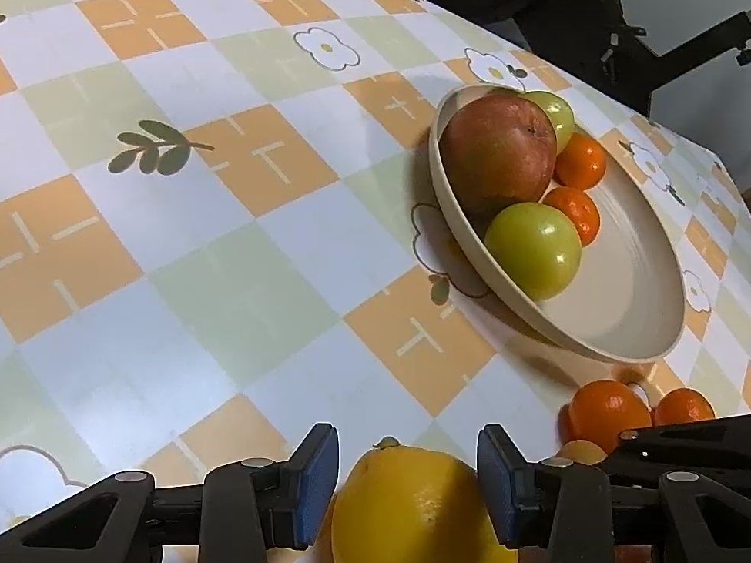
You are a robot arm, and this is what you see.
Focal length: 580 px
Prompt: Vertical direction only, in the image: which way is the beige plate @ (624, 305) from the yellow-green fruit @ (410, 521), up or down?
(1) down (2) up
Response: 2

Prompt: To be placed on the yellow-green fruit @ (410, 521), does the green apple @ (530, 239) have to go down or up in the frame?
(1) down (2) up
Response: 1

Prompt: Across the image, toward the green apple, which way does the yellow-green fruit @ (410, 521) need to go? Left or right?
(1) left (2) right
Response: 2

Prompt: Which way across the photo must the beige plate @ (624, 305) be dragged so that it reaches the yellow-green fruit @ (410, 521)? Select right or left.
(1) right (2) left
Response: 2

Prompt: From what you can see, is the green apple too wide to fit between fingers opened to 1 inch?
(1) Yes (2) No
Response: 1

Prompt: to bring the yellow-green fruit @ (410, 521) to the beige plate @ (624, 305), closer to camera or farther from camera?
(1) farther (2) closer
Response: 1

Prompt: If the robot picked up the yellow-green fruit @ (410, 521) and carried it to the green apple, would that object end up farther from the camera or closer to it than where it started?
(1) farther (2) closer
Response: 1

